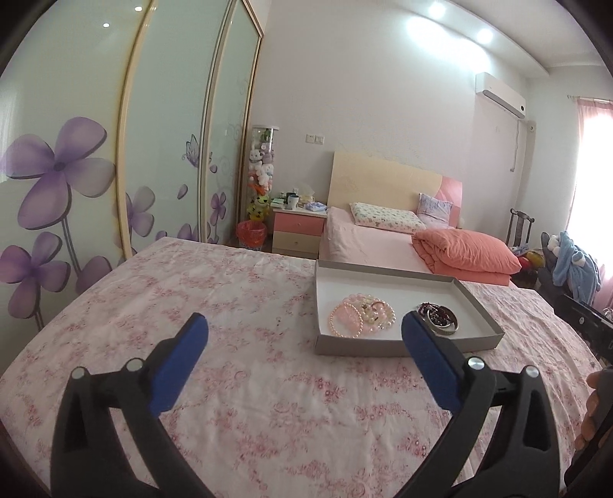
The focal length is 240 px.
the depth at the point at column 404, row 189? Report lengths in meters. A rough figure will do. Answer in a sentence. Measured from the camera, the point at column 404, row 189 is 2.2 m away.
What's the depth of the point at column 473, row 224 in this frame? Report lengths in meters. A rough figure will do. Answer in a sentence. The point at column 473, row 224 appears at a camera distance of 2.4 m.
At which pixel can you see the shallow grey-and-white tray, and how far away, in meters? column 387, row 276, 0.5 m
